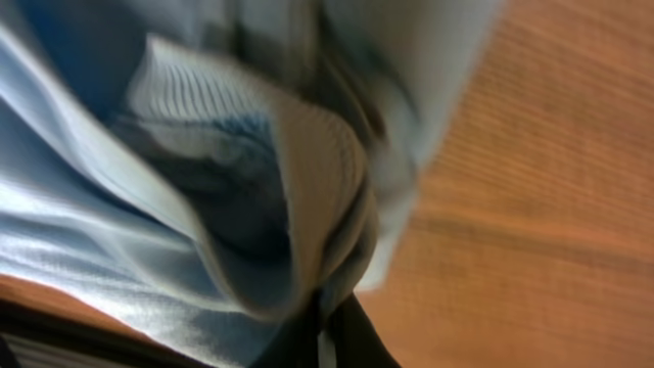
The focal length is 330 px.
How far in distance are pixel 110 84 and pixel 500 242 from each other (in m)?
0.157

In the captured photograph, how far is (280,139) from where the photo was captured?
0.104 metres

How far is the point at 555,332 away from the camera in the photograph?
0.550 feet

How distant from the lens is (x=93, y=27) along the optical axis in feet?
0.328

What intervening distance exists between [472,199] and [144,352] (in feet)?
0.796

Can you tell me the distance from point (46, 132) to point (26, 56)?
0.086 feet

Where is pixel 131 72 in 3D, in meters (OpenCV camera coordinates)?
(-0.062, -0.035, 0.105)

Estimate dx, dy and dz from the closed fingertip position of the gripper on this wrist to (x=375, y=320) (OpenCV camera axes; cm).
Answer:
(2.9, 4.2, 8.9)

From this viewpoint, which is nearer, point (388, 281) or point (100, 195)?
point (100, 195)

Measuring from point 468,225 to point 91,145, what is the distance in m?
0.145

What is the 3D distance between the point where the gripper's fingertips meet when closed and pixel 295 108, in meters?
0.059

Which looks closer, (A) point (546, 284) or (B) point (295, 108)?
(B) point (295, 108)

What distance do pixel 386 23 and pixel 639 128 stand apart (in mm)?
86

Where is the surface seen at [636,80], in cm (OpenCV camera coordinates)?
(9.0, -2.9, 9.5)

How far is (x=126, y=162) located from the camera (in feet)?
0.380

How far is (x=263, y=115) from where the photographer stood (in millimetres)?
103

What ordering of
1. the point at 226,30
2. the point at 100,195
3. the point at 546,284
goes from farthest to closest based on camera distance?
1. the point at 546,284
2. the point at 100,195
3. the point at 226,30

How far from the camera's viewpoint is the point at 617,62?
0.304ft

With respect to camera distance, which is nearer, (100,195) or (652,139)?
(652,139)

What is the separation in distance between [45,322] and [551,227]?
0.312 meters

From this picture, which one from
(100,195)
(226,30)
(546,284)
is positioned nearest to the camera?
(226,30)

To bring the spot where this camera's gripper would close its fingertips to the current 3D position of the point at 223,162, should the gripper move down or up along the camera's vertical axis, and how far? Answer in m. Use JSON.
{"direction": "up", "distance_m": 0.042}

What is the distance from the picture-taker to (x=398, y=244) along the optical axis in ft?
0.481

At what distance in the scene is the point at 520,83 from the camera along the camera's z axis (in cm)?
10.0

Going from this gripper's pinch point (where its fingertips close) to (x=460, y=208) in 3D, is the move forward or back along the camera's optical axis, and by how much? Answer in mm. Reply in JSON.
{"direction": "forward", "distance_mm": 35}

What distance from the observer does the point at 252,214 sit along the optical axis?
0.125 meters

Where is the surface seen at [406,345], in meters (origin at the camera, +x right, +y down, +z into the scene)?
(0.048, 0.095, 0.194)
